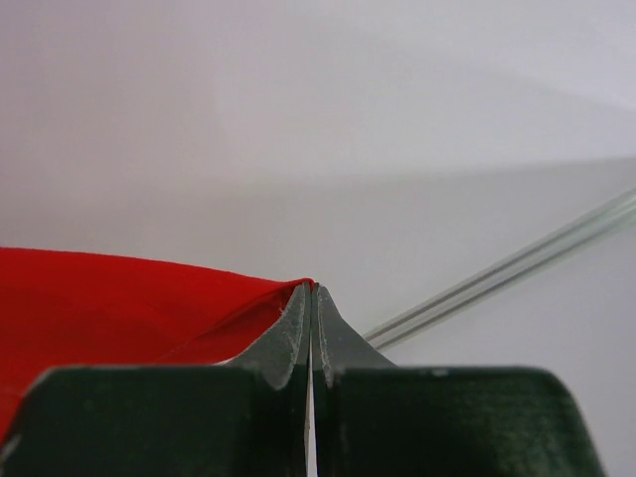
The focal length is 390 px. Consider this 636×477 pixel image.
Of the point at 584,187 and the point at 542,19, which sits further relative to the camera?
the point at 584,187

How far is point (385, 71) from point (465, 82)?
9.2cm

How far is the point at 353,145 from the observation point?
478mm

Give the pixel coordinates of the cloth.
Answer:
(119, 298)

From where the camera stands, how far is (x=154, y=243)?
0.567 metres

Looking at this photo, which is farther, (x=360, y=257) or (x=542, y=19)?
(x=360, y=257)

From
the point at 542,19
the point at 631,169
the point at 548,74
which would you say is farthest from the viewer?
the point at 631,169

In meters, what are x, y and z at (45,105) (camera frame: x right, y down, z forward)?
(-0.320, -0.158, 0.454)

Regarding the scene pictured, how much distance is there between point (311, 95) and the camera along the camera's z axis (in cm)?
44.6

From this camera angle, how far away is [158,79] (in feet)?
1.433

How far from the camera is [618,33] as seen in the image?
395 mm

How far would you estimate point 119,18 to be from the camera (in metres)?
0.403

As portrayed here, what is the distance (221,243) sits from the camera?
0.566 m

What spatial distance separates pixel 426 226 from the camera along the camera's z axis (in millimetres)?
543

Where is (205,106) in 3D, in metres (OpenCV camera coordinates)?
(-0.131, -0.156, 0.455)

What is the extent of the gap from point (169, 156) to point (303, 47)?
0.213m

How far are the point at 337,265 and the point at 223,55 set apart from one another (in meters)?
0.321

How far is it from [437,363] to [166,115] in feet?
1.685
